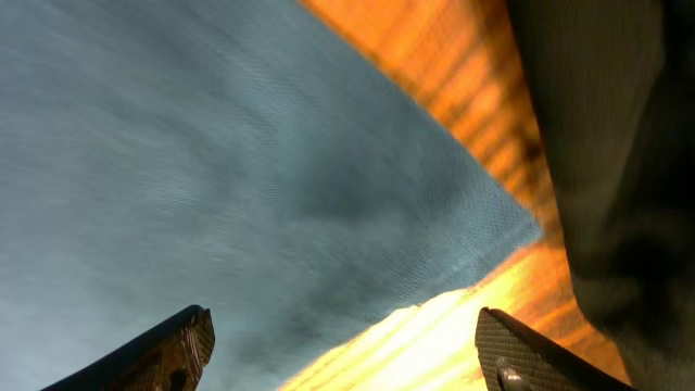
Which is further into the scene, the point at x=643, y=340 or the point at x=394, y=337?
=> The point at x=394, y=337
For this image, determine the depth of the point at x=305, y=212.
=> 11.7 centimeters
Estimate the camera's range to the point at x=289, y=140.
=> 10.5 centimeters
